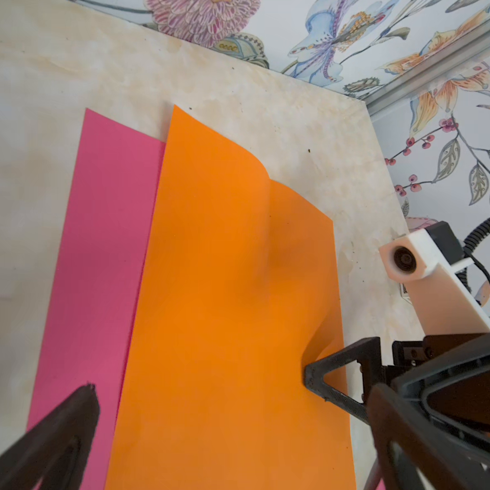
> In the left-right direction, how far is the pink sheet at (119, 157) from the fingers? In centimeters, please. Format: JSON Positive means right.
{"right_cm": -6.3}
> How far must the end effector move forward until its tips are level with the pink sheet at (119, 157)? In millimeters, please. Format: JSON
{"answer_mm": 96}
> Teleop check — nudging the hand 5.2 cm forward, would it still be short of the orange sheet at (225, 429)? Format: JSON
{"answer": false}
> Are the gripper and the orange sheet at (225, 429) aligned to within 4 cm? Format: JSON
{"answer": false}
